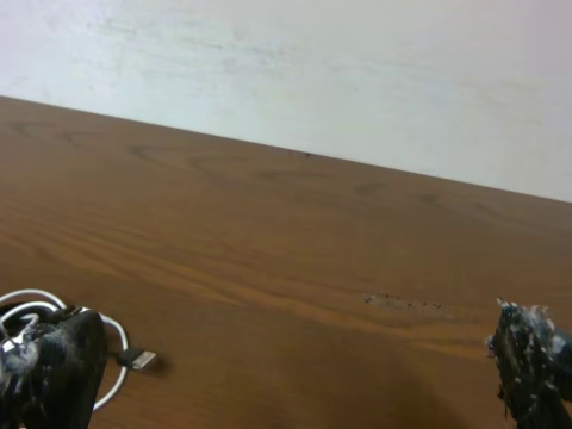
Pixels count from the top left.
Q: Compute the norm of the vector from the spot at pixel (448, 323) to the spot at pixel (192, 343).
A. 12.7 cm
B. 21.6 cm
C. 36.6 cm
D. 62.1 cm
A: B
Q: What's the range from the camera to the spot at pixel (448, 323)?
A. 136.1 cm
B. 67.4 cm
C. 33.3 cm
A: C
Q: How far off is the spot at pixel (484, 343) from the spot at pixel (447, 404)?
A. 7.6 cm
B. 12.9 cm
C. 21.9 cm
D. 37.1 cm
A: A
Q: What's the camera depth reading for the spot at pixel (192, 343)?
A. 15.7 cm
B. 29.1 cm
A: B
